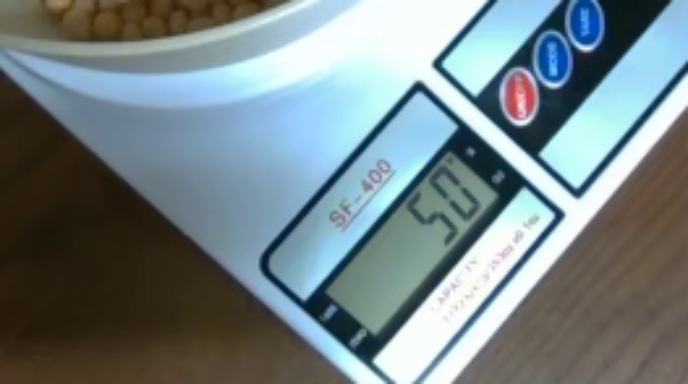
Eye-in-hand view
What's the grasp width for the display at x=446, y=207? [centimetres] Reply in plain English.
Somewhere near 2 centimeters.
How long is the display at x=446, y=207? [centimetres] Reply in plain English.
Estimated 5 centimeters.
